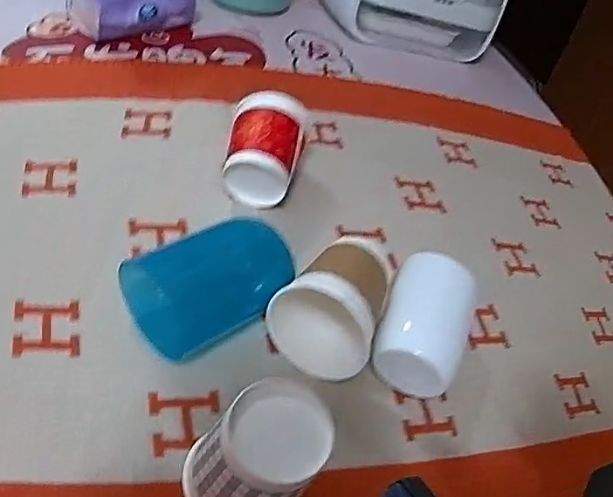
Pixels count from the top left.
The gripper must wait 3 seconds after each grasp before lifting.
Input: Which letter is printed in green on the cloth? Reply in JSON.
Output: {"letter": "H", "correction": "The letters are orange, not green."}
Input: In three-dimensional space, how far apart are the grey checked paper cup near (256, 461) and the white cup near (423, 321) (inches)? Tell me briefly.
Output: approx 6.6 in
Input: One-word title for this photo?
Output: Cups
Input: Measure how far the point at (139, 17) and the purple tissue pack near (132, 0) are from each other. (Unit: inches) Tell me briefly.
Output: Best guess: 0.9 in.
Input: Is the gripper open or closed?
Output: Open, tips apart
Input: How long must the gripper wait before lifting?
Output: It must wait 3 seconds.
Input: Taking depth into account, what's the distance between the blue cup near (207, 289) and the brown cup near (334, 310) (inches)? Tell me briefly.
Output: About 3.1 in.
